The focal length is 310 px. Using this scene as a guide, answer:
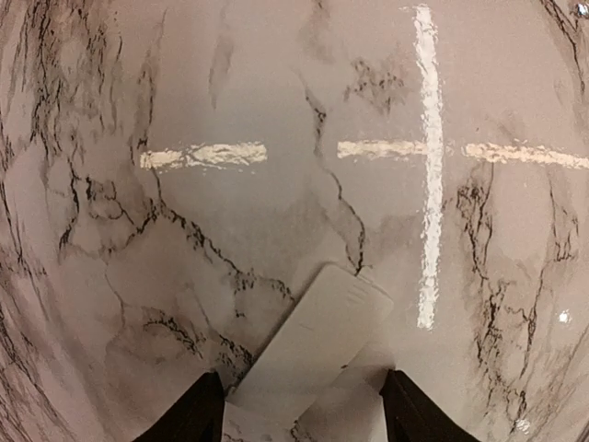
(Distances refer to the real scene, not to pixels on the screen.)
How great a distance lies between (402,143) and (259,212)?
1.67 inches

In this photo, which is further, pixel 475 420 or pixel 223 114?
pixel 475 420

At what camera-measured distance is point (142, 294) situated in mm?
88

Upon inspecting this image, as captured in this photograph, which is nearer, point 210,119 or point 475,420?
point 210,119

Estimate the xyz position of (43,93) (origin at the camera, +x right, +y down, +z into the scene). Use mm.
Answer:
(-87, -45, 74)

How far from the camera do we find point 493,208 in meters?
0.081

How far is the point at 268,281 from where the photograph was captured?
8.6cm

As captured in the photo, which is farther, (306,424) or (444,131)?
(306,424)

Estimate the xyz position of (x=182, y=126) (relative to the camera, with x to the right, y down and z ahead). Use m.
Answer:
(-0.032, -0.027, 0.077)

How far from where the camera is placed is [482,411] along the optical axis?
0.322ft

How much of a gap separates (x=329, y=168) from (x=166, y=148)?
0.045m

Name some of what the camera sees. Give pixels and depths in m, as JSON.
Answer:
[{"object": "flat white plastic cover", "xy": [308, 345], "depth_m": 0.090}]

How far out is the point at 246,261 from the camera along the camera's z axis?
0.085 m

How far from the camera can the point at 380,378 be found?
0.306 feet

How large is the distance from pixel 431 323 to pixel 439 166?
0.158ft

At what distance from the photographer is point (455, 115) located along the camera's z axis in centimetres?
7.5

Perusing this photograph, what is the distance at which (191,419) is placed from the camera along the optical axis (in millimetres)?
66

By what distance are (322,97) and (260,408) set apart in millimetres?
101
